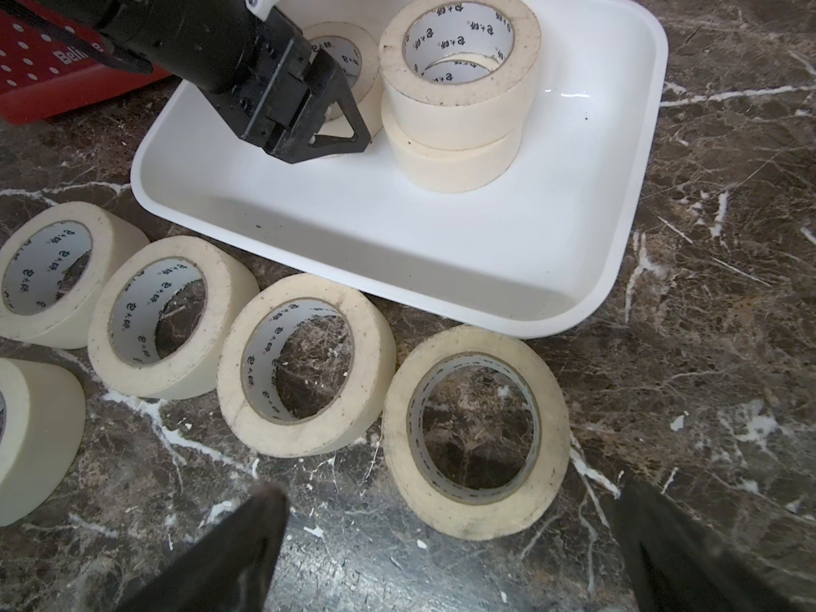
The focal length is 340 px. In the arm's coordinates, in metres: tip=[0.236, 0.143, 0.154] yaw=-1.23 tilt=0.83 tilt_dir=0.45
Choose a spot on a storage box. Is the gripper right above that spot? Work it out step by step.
Storage box: pixel (391, 239)
Where the gripper would land: (483, 468)
Error right in the picture ≈ -0.073 m
Error up in the picture ≈ 0.164 m
Picture right, in the arm's axes = (cos(yaw), sin(yaw)) = (cos(-1.23), sin(-1.23)) = (0.334, -0.942)
Picture up, in the arm's axes = (-sin(yaw), cos(yaw)) = (0.942, 0.334)
Move = error right × picture right + error up × picture up = -0.073 × (0.334, -0.942) + 0.164 × (0.942, 0.334) = (0.130, 0.124) m
Goal = tip + move = (0.236, 0.143) + (0.130, 0.124) = (0.366, 0.267) m
Distance to move = √(0.130² + 0.124²) = 0.180 m
Lined up (within 0.02 m)? 0.180 ≥ 0.02, so no
